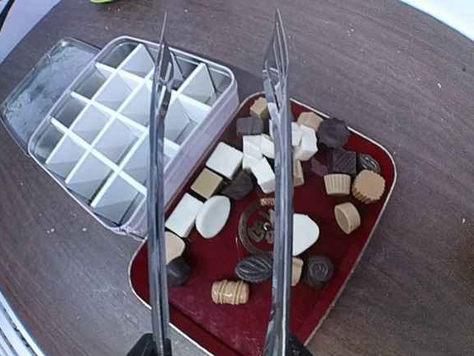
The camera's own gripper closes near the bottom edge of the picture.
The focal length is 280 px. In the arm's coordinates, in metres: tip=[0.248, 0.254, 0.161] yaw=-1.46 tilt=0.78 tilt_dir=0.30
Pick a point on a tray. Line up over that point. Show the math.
Tray: pixel (230, 332)
Where the gripper would land: (249, 315)
Offset right in the picture ~ -0.018 m
Offset up in the picture ~ -0.015 m
Picture right, in the arm's axes = (cos(yaw), sin(yaw)) = (cos(-1.46), sin(-1.46)) = (0.111, -0.994)
Picture up, in the arm's axes = (-sin(yaw), cos(yaw)) = (0.994, 0.111)
Move = offset right * picture right + offset up * picture up = -0.018 * (0.111, -0.994) + (-0.015) * (0.994, 0.111) = (-0.017, 0.016) m
Goal = tip + move = (0.248, 0.254) + (-0.017, 0.016) = (0.231, 0.270) m
Distance to move = sqrt((-0.017)**2 + 0.016**2) = 0.023 m
Lined up already (within 0.02 m)? 0.023 >= 0.02, so no
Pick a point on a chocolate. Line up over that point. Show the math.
Chocolate: pixel (320, 270)
Where the gripper would land: (249, 315)
Offset right in the picture ~ 0.061 m
Offset up in the picture ~ 0.034 m
Picture right, in the arm's axes = (cos(yaw), sin(yaw)) = (cos(-1.46), sin(-1.46)) = (0.111, -0.994)
Picture up, in the arm's axes = (-sin(yaw), cos(yaw)) = (0.994, 0.111)
Move = offset right * picture right + offset up * picture up = 0.061 * (0.111, -0.994) + 0.034 * (0.994, 0.111) = (0.041, -0.057) m
Goal = tip + move = (0.248, 0.254) + (0.041, -0.057) = (0.289, 0.197) m
Distance to move = sqrt(0.041**2 + (-0.057)**2) = 0.070 m
Lined up already (within 0.02 m)? 0.070 >= 0.02, so no
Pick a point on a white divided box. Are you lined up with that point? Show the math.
White divided box: pixel (100, 142)
Where the gripper would land: (249, 315)
Offset right in the picture ~ -0.132 m
Offset up in the picture ~ 0.161 m
Picture right, in the arm's axes = (cos(yaw), sin(yaw)) = (cos(-1.46), sin(-1.46)) = (0.111, -0.994)
Picture up, in the arm's axes = (-sin(yaw), cos(yaw)) = (0.994, 0.111)
Move = offset right * picture right + offset up * picture up = -0.132 * (0.111, -0.994) + 0.161 * (0.994, 0.111) = (0.145, 0.149) m
Goal = tip + move = (0.248, 0.254) + (0.145, 0.149) = (0.393, 0.403) m
Distance to move = sqrt(0.145**2 + 0.149**2) = 0.208 m
Lined up (within 0.02 m)? 0.208 >= 0.02, so no
